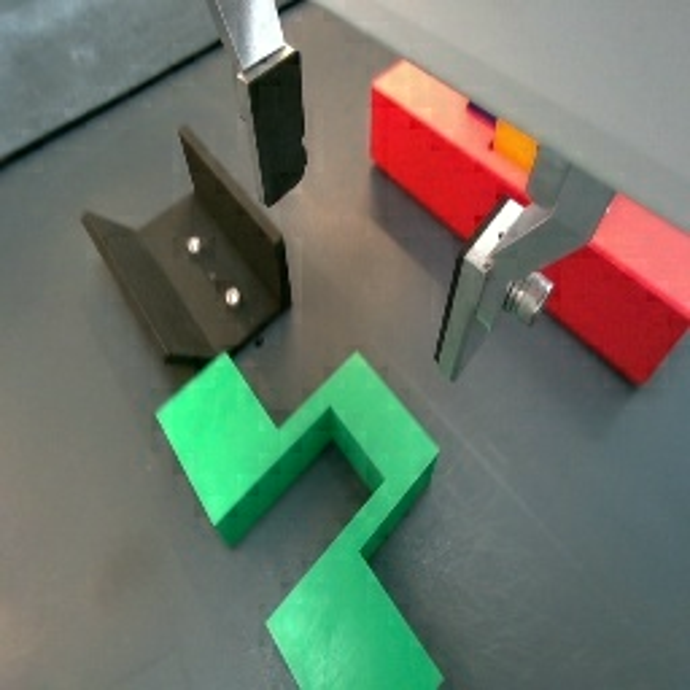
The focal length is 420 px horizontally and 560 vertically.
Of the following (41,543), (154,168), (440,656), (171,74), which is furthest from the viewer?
(171,74)

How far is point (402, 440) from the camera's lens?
0.21m

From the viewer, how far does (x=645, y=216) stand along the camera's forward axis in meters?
0.24

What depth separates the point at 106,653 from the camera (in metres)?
0.20

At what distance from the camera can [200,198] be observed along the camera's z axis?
32.9 centimetres

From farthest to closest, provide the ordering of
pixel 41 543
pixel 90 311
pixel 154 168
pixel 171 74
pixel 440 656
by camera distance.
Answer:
pixel 171 74
pixel 154 168
pixel 90 311
pixel 41 543
pixel 440 656

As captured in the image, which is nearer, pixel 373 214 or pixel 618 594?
pixel 618 594

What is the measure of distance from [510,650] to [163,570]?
17.3 cm

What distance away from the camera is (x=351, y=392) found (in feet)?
0.73

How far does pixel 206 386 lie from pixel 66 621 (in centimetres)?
10.9

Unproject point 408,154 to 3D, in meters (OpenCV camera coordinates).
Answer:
(0.053, -0.106, 0.313)

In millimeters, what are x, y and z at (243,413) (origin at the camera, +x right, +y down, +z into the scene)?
(-49, 27, 220)

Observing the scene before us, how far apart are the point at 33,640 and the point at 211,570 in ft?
0.28

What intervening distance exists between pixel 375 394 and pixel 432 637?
91mm

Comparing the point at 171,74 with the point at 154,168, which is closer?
the point at 154,168

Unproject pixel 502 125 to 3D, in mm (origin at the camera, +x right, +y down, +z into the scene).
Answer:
(104, -103, 262)

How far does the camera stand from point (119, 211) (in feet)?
1.11

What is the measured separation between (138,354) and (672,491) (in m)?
0.32

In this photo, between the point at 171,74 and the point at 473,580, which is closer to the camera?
the point at 473,580

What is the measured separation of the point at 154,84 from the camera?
0.42 meters

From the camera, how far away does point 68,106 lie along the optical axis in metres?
0.38

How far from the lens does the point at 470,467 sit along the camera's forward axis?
234 millimetres

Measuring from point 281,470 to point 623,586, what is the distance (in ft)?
0.57
